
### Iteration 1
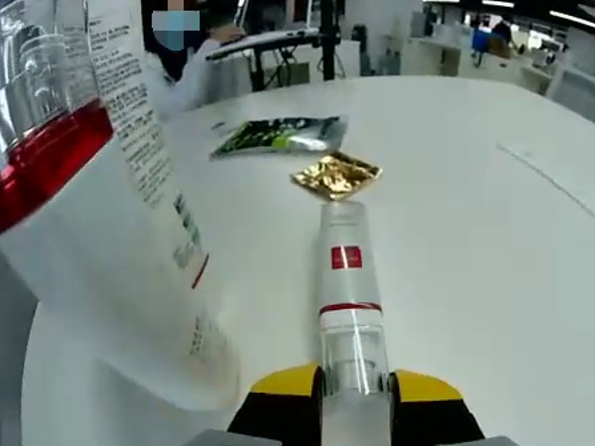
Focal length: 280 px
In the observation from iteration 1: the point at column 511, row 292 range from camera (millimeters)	132

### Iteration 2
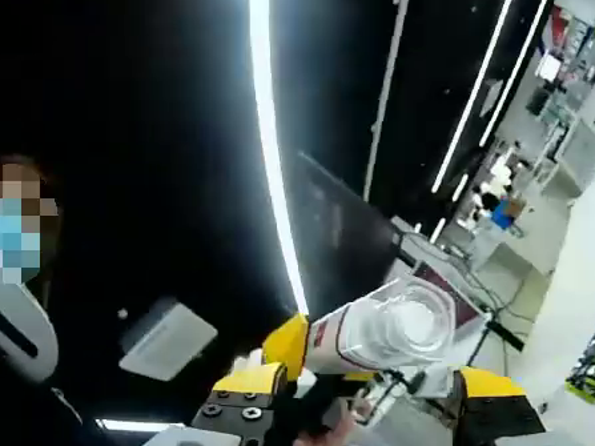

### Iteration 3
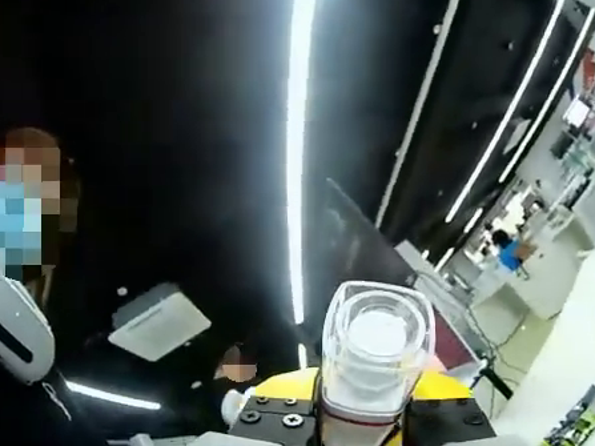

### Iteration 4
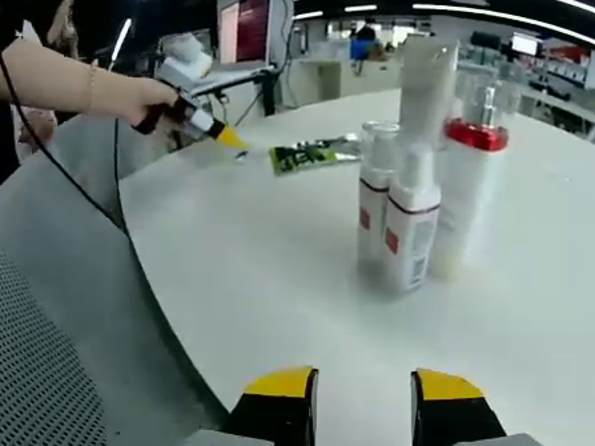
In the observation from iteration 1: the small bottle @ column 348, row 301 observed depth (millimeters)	119
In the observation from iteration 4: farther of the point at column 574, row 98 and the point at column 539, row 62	point at column 539, row 62
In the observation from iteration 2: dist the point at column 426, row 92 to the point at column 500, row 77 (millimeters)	2653
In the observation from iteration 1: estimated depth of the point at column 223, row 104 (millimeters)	559
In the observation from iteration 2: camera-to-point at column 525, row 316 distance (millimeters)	2158
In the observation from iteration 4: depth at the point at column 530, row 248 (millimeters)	222
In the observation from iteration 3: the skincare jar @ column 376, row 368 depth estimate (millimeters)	64
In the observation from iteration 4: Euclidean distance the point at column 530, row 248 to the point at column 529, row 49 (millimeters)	5530
